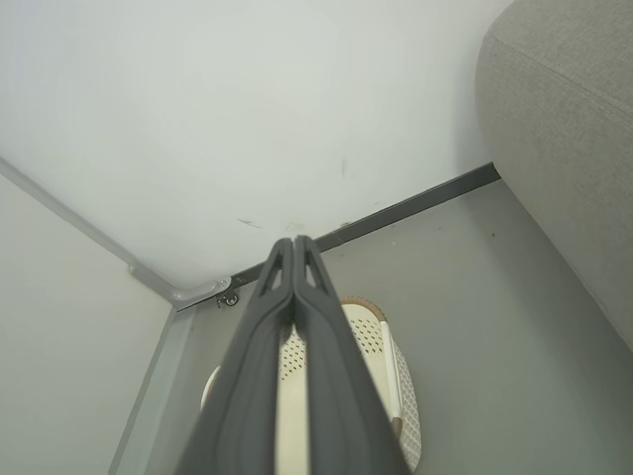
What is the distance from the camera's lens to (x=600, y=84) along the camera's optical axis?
25.0cm

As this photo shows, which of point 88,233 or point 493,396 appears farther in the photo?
point 88,233

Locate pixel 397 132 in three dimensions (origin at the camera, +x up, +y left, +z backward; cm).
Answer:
(18.3, -14.0, -59.2)

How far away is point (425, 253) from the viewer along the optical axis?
0.653 metres

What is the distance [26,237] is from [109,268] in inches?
7.35

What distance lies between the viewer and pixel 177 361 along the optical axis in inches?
32.13

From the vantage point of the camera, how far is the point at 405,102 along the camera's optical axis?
553 mm

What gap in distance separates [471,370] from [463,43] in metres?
0.467

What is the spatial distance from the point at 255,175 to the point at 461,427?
52.4 centimetres

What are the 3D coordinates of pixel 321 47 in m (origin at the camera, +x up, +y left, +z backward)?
(0.283, -0.007, -0.487)

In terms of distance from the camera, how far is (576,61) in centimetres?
27.3

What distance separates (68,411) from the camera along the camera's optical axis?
1.823 ft

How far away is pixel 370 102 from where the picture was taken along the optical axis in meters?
0.551

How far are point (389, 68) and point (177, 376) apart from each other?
0.811 m

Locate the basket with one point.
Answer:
(376, 330)

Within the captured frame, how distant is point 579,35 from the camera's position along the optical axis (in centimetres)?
27.8

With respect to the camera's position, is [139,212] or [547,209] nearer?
[547,209]

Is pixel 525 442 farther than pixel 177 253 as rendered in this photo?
No

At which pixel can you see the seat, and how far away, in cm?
(601, 131), 24.8 cm
